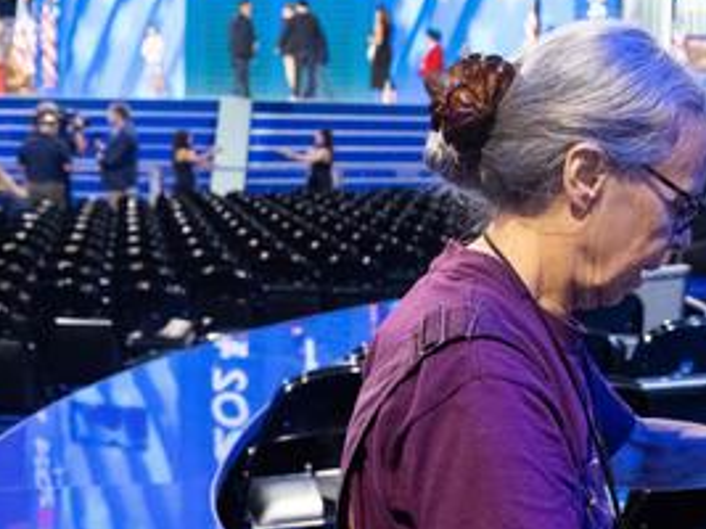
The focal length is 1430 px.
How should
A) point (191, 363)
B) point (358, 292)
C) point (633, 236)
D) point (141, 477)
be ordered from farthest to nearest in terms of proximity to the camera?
point (358, 292)
point (191, 363)
point (141, 477)
point (633, 236)

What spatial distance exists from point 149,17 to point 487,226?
20.6m

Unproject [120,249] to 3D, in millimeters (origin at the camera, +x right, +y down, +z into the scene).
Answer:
(-1267, -89, 8091)

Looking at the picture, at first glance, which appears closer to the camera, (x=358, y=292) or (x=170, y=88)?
(x=358, y=292)

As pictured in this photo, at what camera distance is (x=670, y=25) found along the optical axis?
71.7 feet

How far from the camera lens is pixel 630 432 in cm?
156

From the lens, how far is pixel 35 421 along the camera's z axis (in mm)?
3701

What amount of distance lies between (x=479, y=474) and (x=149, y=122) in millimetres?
18552

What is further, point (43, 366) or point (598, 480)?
point (43, 366)

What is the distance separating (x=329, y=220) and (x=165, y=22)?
11.4 m

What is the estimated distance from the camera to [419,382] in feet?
3.62

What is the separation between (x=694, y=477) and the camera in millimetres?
1597

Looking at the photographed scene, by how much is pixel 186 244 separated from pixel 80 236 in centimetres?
77

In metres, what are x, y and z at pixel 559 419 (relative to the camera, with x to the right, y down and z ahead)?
(0.16, 0.12, 1.12)

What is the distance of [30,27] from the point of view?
22333 millimetres

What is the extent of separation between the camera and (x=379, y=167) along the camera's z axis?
60.8 feet

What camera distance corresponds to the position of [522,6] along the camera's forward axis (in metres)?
19.9

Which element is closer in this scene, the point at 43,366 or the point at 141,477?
the point at 141,477

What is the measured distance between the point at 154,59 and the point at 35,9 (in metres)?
5.55

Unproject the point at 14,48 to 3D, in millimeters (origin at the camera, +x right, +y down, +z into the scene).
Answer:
(-5293, -3410, 23060)

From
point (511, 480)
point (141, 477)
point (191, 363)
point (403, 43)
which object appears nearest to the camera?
point (511, 480)

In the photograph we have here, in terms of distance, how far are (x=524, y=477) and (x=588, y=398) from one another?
237mm

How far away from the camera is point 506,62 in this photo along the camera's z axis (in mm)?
1232
